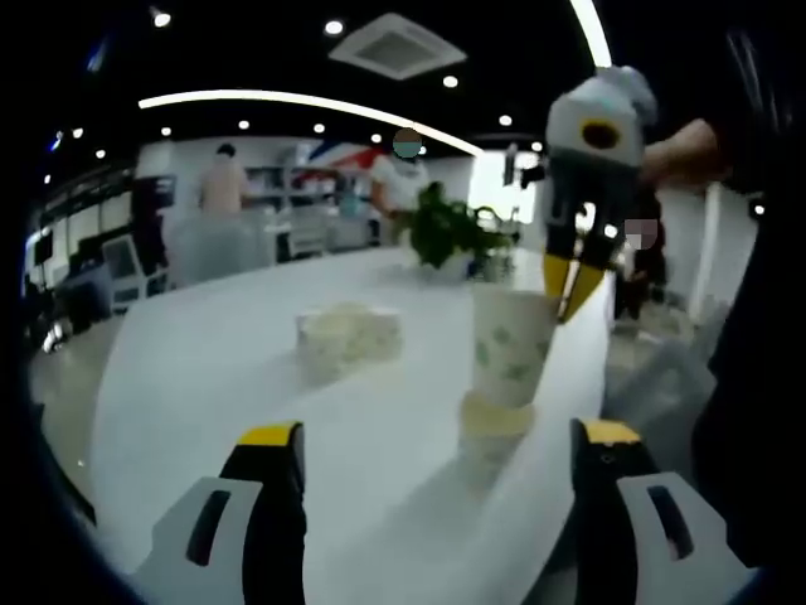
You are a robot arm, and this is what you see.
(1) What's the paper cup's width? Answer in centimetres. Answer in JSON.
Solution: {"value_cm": 5.6}
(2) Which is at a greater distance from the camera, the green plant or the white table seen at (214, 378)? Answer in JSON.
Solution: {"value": "green plant"}
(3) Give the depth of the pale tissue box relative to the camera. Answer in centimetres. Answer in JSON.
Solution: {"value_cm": 41.2}
